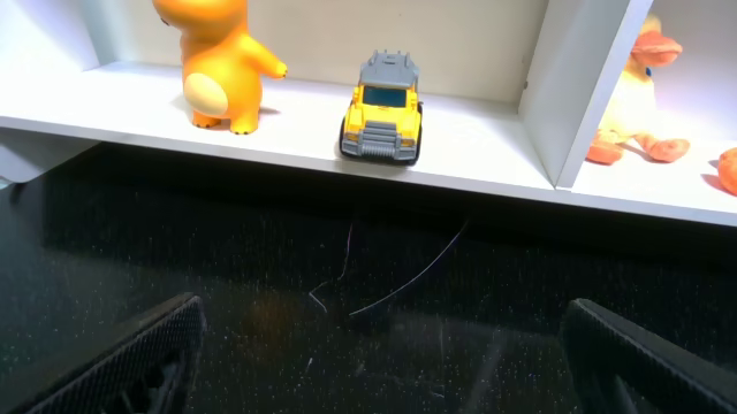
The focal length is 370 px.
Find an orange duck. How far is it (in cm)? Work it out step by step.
Pixel: (219, 58)
Endpoints: (182, 73), (264, 46)
Apparent size = √((264 - 182)² + (73 - 46)²) = 86 px
Physical size ≈ 7.2 cm
Distance from the camera = focal length · physical size / apparent size = 370 · 7.2 / 86 = 31.0 cm
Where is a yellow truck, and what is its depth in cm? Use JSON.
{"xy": [386, 109], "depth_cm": 27.5}
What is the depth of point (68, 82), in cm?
42.2
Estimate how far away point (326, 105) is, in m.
0.402
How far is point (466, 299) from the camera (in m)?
0.310
